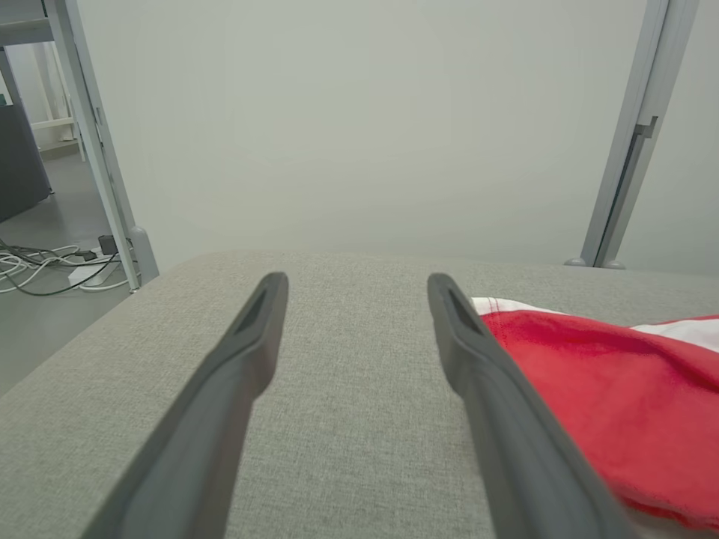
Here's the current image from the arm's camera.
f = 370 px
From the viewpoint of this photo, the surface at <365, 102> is 64.1cm away.
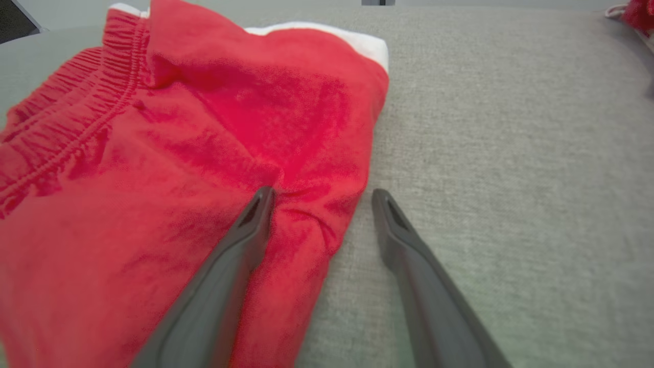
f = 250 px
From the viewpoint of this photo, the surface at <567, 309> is 7.4cm away.
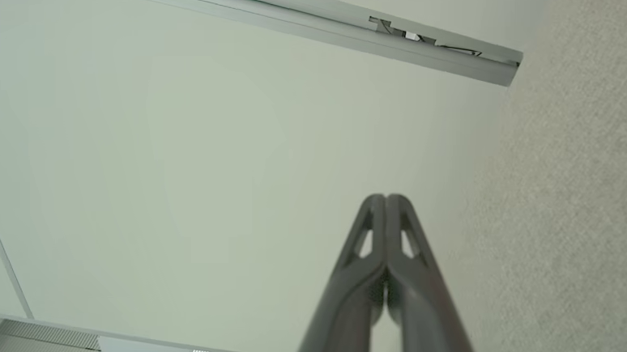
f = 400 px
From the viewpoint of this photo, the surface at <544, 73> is 28.5cm away.
